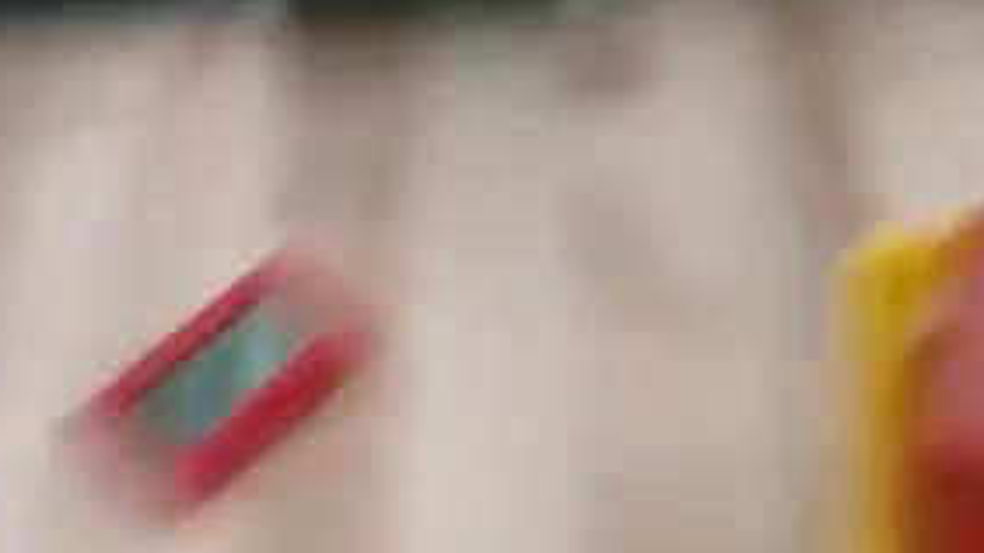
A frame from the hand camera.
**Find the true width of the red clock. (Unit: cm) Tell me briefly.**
It measures about 3.8 centimeters.

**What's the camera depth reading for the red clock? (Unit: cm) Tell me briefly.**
Looks like 28.2 centimeters.

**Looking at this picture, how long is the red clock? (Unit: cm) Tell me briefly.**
It comes to about 7.3 centimeters.

